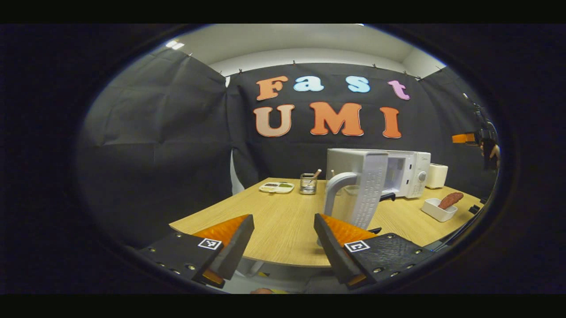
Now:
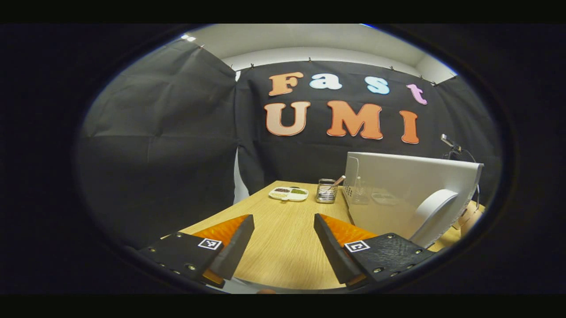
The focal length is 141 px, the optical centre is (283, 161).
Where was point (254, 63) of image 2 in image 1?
[242, 68]
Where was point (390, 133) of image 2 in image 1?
[371, 129]
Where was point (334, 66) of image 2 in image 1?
[317, 68]
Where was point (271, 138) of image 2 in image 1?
[261, 140]
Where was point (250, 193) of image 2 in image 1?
[245, 189]
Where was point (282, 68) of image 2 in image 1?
[268, 72]
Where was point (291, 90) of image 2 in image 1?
[277, 94]
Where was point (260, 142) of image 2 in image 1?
[251, 143]
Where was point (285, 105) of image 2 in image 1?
[272, 109]
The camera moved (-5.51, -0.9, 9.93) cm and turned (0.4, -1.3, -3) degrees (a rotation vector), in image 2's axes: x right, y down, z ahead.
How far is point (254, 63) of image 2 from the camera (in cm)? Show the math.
Same point in image 1: (242, 68)
Lens distortion: too large to triangulate
Depth by eye ≈ 109.7 cm
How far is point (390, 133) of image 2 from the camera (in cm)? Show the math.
Same point in image 1: (371, 129)
Lens distortion: too large to triangulate
Depth by eye ≈ 73.3 cm
